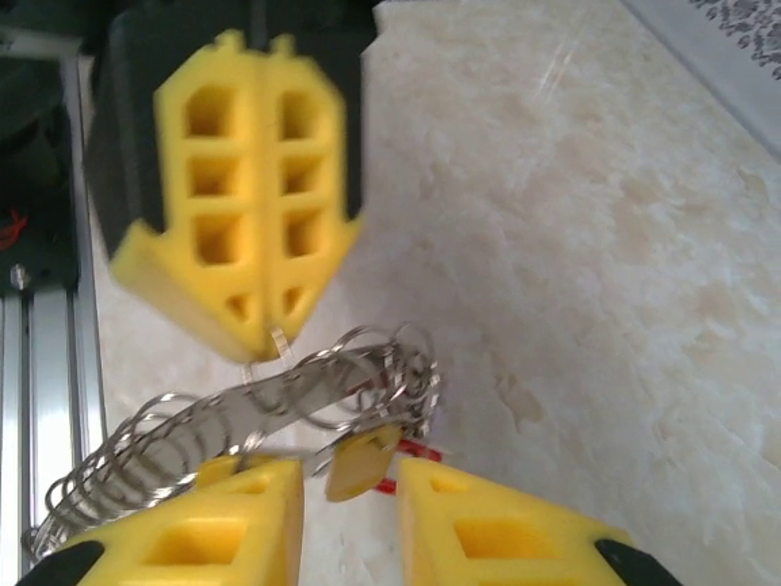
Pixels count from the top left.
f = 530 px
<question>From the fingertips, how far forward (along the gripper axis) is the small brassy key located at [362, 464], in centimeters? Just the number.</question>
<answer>4.0</answer>
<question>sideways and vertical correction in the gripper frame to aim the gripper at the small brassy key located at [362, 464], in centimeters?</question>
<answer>0.3 to the right, 3.5 down</answer>
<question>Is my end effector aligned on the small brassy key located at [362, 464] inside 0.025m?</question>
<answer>no</answer>
